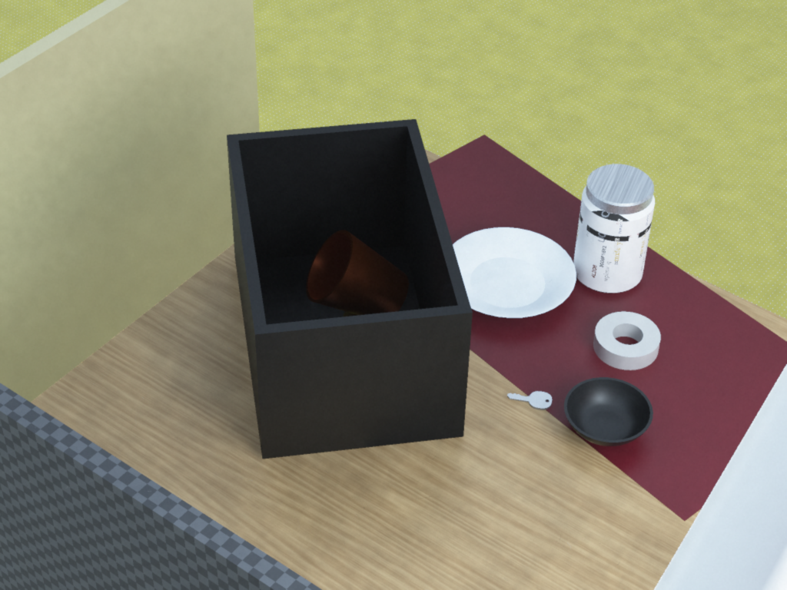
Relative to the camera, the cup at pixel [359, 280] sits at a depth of 1.57 m.
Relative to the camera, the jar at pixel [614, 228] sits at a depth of 1.64 m.
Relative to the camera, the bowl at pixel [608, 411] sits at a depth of 1.58 m.
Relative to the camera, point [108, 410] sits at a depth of 1.57 m.
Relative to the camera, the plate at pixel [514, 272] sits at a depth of 1.73 m.
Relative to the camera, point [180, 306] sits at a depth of 1.68 m.
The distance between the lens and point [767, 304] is 2.96 m.
